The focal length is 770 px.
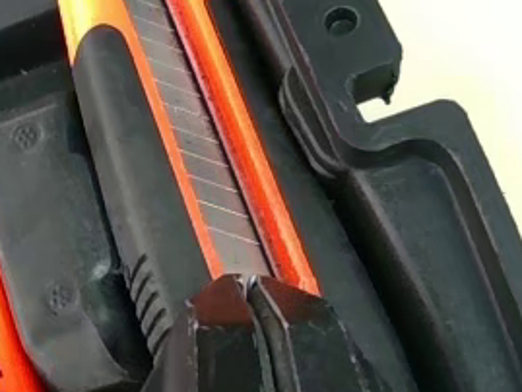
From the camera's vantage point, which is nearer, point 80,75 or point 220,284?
point 220,284

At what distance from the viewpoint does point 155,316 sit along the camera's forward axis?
105 mm

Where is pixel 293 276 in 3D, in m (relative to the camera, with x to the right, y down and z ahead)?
(0.004, 0.011, 0.107)

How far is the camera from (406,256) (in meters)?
0.11

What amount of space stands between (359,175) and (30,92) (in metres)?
0.07

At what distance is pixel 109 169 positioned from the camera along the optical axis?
11.4 centimetres

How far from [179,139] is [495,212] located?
4.6cm

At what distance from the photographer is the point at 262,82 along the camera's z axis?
125 mm

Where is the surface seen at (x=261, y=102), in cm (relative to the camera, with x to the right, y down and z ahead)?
(0.0, -1.5, 12.3)

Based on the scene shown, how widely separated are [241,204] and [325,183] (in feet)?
0.04

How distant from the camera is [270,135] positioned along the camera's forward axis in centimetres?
11.9

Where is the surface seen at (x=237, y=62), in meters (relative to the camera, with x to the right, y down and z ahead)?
(-0.004, -0.021, 0.125)

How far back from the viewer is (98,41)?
12.2 centimetres

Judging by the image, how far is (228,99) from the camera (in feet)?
0.40

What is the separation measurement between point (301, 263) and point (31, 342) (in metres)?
0.04

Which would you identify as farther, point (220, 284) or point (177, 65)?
point (177, 65)

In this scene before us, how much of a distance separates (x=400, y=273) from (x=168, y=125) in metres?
0.04

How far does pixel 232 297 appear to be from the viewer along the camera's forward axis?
95 mm

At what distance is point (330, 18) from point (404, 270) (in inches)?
1.58

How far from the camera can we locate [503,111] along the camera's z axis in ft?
0.46
